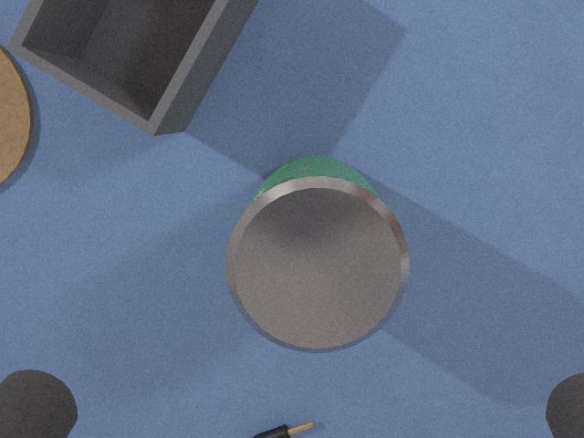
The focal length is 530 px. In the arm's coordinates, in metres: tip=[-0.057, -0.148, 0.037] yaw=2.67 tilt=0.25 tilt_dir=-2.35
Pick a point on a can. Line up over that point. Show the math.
Can: pixel (317, 257)
Where the gripper would land: (310, 247)
Error right in the image ≈ 0.002 m
Error up in the image ≈ -0.004 m
Image right, in the arm's axes = (cos(yaw), sin(yaw)) = (cos(2.67), sin(2.67)) = (-0.891, 0.454)
Image up, in the arm's axes = (-sin(yaw), cos(yaw)) = (-0.454, -0.891)
Move = error right × image right + error up × image up = 0.002 × (-0.891, 0.454) + (-0.004) × (-0.454, -0.891) = (0.000, 0.004) m
Target = tip + move = (-0.057, -0.148) + (0.000, 0.004) = (-0.057, -0.144) m
Length of the move = √(0.000² + 0.004²) = 0.004 m
Lined up before the move (within 0.02 m)? 0.004 < 0.02, so yes
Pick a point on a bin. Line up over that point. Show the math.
Bin: pixel (133, 52)
Where the gripper would land: (310, 247)
Error right in the image ≈ -0.095 m
Error up in the image ≈ 0.085 m
Image right, in the arm's axes = (cos(yaw), sin(yaw)) = (cos(2.67), sin(2.67)) = (-0.891, 0.454)
Image up, in the arm's axes = (-sin(yaw), cos(yaw)) = (-0.454, -0.891)
Move = error right × image right + error up × image up = -0.095 × (-0.891, 0.454) + 0.085 × (-0.454, -0.891) = (0.046, -0.119) m
Target = tip + move = (-0.057, -0.148) + (0.046, -0.119) = (-0.011, -0.267) m
Length of the move = √(0.046² + (-0.119)²) = 0.128 m
Lined up before the move (within 0.02 m)? 0.128 ≥ 0.02, so no
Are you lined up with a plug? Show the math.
Plug: pixel (285, 431)
Where the gripper would land: (310, 247)
Error right in the image ≈ -0.019 m
Error up in the image ≈ -0.144 m
Image right, in the arm's axes = (cos(yaw), sin(yaw)) = (cos(2.67), sin(2.67)) = (-0.891, 0.454)
Image up, in the arm's axes = (-sin(yaw), cos(yaw)) = (-0.454, -0.891)
Move = error right × image right + error up × image up = -0.019 × (-0.891, 0.454) + (-0.144) × (-0.454, -0.891) = (0.082, 0.120) m
Target = tip + move = (-0.057, -0.148) + (0.082, 0.120) = (0.025, -0.028) m
Length of the move = √(0.082² + 0.120²) = 0.145 m
Lined up (within 0.02 m)? 0.145 ≥ 0.02, so no
